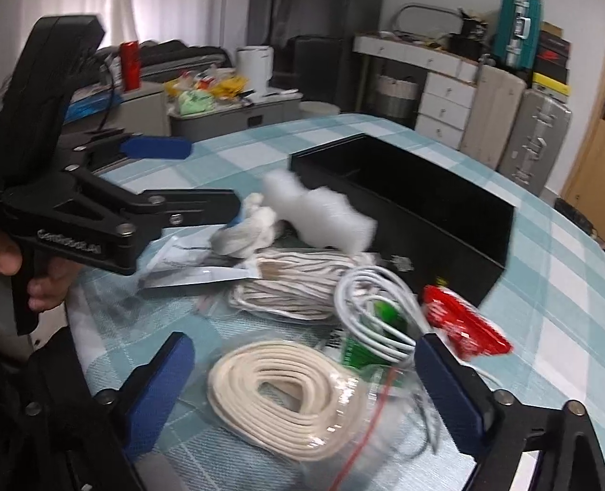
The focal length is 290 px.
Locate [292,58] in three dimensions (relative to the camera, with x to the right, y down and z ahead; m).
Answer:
(-0.092, -1.686, 2.236)

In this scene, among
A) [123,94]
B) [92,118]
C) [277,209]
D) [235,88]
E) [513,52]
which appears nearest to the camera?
[277,209]

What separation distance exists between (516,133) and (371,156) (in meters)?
1.741

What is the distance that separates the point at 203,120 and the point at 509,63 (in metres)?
1.765

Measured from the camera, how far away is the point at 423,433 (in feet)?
0.419

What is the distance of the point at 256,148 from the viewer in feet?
1.286

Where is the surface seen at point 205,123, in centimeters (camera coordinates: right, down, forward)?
(-31.8, -40.5, 86.9)

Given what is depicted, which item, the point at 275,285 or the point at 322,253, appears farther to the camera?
the point at 322,253

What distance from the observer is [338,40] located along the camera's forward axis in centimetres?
184.9

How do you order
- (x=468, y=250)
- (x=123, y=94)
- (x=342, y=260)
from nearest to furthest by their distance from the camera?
1. (x=468, y=250)
2. (x=342, y=260)
3. (x=123, y=94)

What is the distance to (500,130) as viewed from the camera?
1407mm

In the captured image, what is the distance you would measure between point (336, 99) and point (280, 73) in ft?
2.480

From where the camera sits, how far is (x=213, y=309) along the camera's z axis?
7.11 inches

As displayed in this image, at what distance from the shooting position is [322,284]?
16.5 cm

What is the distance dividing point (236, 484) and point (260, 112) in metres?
1.112

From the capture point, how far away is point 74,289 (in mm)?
171

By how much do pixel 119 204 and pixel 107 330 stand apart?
0.348ft

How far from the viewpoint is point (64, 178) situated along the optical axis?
0.098m

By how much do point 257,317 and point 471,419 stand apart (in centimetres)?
14.2

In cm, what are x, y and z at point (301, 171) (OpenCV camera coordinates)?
(-0.1, -5.3, 20.4)

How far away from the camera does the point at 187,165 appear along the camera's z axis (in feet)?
1.105

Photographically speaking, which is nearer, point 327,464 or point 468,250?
point 327,464

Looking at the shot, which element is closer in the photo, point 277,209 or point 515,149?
point 277,209
